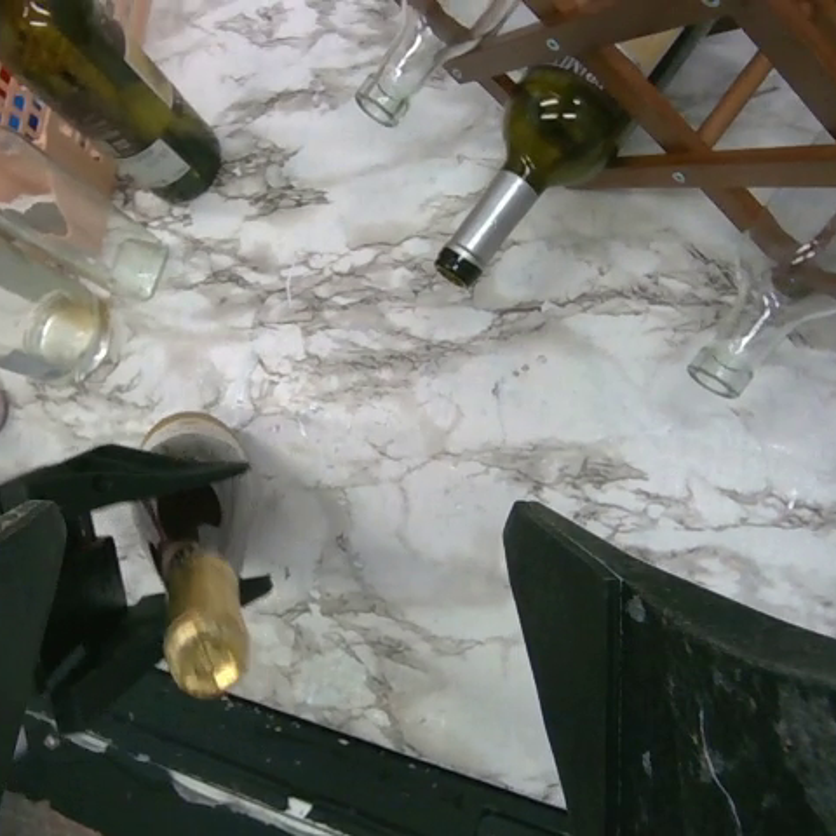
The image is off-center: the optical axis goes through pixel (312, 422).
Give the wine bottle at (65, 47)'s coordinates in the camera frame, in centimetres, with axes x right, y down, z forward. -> -15.4, -23.4, 46.9
